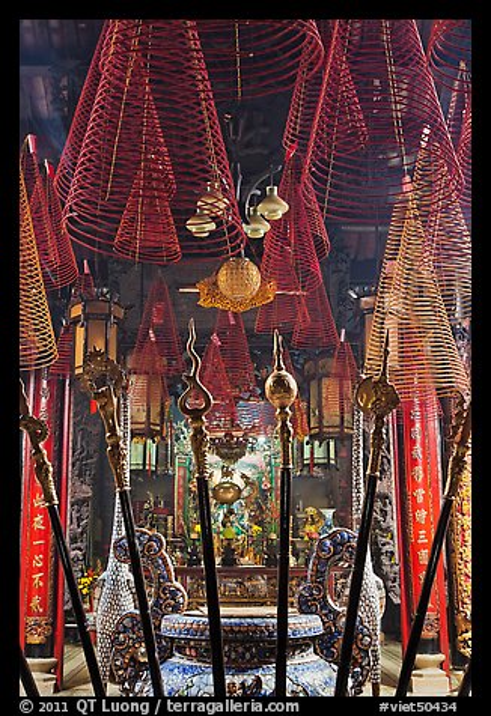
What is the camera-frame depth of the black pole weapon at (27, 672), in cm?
113.6
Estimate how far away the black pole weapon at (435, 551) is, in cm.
111.4
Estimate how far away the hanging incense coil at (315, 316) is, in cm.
480.5
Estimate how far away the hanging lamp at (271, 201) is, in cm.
318.2
